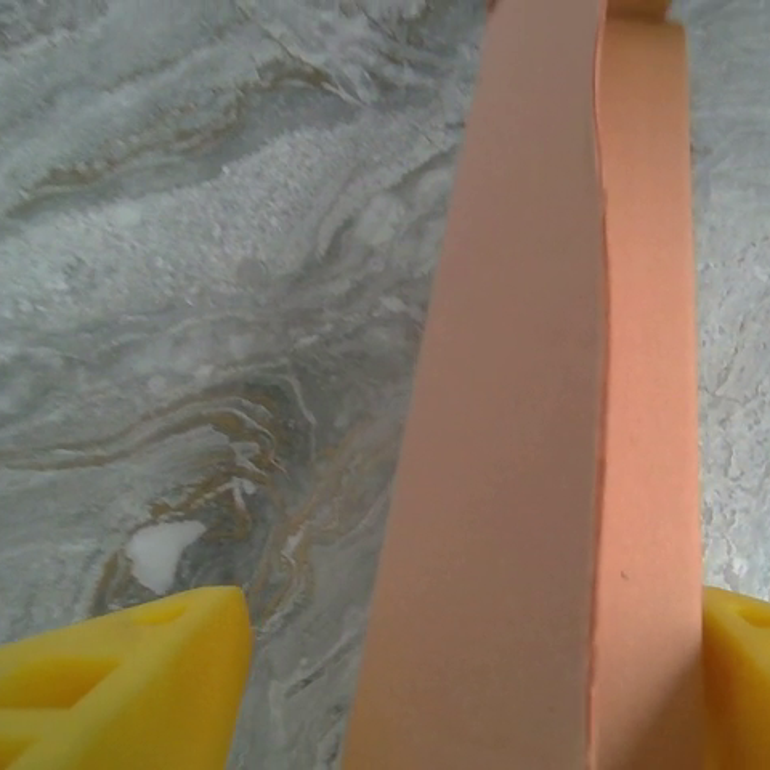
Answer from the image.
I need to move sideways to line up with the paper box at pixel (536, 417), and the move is one centimetre right.
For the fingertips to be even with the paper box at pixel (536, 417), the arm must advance one centimetre.
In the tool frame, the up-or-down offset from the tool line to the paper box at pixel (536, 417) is three centimetres up.
